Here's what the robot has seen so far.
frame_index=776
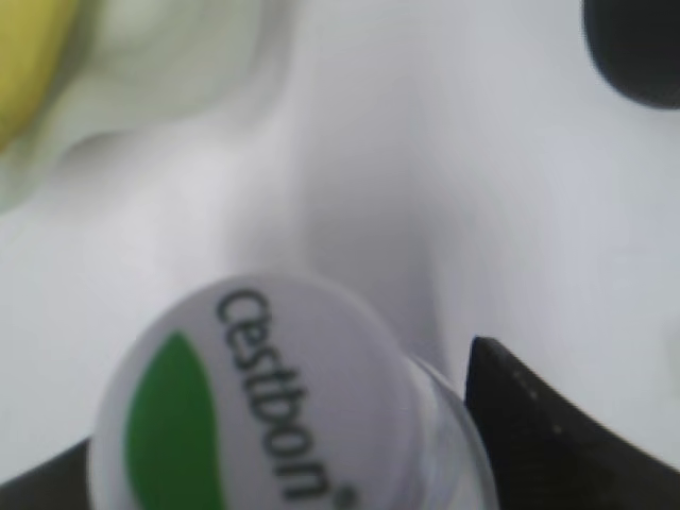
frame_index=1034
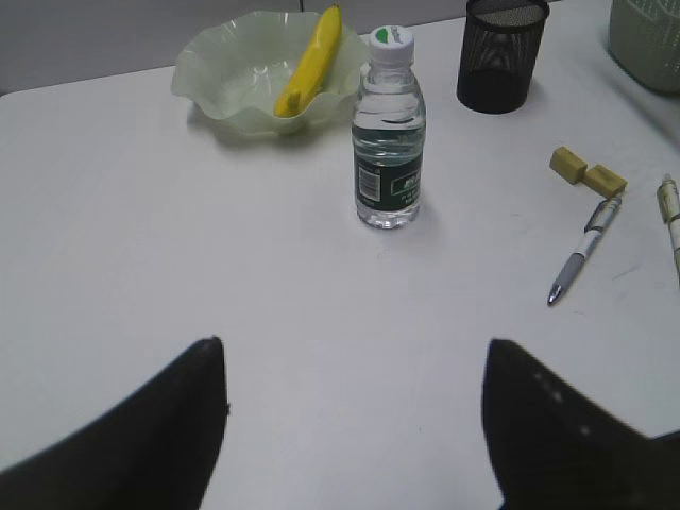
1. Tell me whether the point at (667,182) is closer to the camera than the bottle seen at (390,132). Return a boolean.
false
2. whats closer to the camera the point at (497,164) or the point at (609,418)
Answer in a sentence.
Checking the point at (497,164) against the point at (609,418), the one with less depth is the point at (609,418).
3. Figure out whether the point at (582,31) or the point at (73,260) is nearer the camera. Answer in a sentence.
In this photo, of the point at (73,260) and the point at (582,31), the one closer to the camera is the point at (73,260).
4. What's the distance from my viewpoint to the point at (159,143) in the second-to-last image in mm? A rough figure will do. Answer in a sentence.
Measured from the camera, the point at (159,143) in the second-to-last image is 192 mm away.
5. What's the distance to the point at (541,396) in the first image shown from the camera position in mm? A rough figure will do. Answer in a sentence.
In camera coordinates, the point at (541,396) in the first image shown has a depth of 91 mm.
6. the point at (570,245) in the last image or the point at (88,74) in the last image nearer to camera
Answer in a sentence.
Measured from the camera, the closer of the point at (570,245) in the last image and the point at (88,74) in the last image is the point at (570,245) in the last image.
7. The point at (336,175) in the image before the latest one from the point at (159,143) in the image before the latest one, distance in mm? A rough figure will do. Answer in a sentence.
The direct distance between the point at (336,175) in the image before the latest one and the point at (159,143) in the image before the latest one works out to 66 mm.
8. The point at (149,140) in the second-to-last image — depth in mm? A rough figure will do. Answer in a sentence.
The distance from the camera to the point at (149,140) in the second-to-last image is 191 mm.
